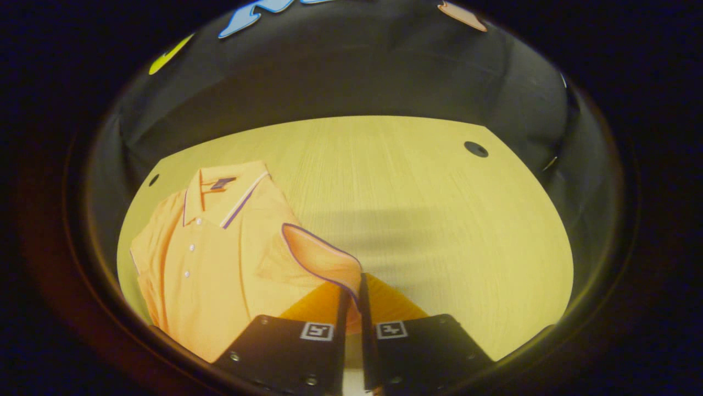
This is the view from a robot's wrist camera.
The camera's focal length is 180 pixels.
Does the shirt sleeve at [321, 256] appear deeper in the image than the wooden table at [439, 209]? Nope.
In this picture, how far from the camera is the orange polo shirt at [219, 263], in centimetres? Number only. 14
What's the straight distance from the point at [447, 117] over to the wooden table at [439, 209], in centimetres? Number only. 36
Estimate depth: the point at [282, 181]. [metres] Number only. 0.23
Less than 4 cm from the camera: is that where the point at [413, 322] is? Nope.
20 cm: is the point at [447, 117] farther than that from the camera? Yep.
